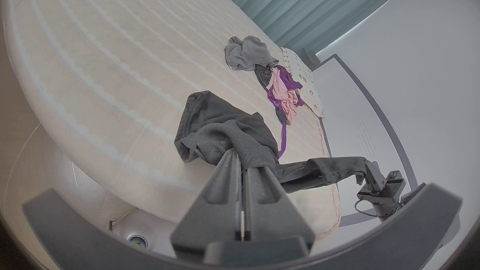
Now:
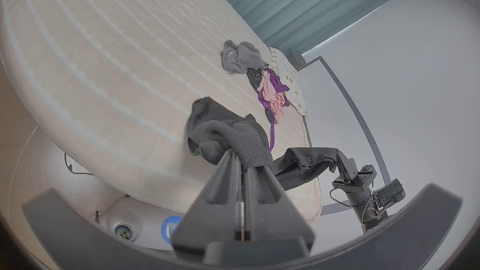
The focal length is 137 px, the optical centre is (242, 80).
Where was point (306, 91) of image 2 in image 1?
[322, 91]
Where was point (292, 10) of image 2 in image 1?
[301, 8]
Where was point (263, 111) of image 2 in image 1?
[273, 110]
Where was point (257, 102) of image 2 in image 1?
[266, 101]
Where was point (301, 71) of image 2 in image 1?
[315, 71]
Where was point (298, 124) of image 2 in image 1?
[314, 126]
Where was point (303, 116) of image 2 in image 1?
[320, 117]
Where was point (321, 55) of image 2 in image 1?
[336, 52]
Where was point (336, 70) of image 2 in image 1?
[353, 67]
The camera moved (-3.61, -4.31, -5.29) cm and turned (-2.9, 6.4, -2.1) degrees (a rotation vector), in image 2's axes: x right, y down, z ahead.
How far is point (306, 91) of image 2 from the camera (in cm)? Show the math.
Same point in image 1: (322, 91)
Lens distortion: too large to triangulate
Estimated depth ≈ 130.6 cm
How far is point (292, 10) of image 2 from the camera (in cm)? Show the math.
Same point in image 1: (301, 8)
Lens distortion: too large to triangulate
Estimated depth ≈ 150.0 cm
